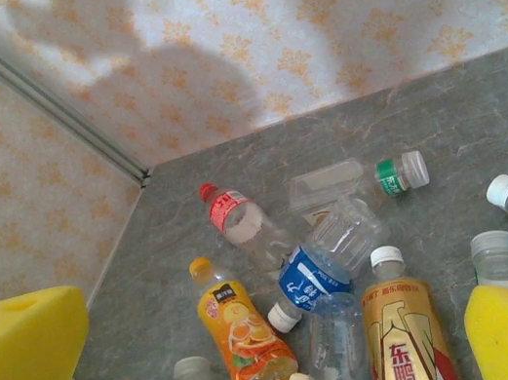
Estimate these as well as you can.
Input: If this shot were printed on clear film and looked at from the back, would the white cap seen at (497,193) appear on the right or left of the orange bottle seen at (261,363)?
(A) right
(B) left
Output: B
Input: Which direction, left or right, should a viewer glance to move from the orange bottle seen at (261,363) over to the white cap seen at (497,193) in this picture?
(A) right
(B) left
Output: A
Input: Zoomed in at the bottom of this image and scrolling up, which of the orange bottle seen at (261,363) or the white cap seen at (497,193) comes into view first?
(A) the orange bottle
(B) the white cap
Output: A
